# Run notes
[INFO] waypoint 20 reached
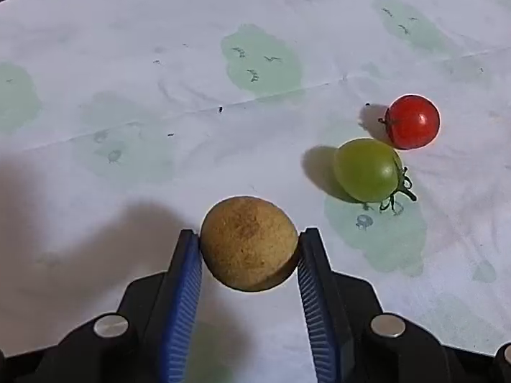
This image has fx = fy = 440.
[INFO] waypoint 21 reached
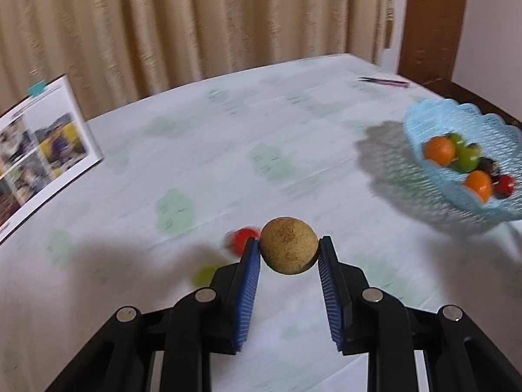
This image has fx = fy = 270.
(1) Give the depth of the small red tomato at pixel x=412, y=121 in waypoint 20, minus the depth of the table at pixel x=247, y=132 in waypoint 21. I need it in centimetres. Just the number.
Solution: -15.5
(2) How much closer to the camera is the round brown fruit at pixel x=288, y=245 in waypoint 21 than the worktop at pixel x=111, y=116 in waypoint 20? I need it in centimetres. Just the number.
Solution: 10.5
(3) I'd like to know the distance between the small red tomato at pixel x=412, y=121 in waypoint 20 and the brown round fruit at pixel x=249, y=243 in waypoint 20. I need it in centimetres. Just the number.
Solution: 12.7
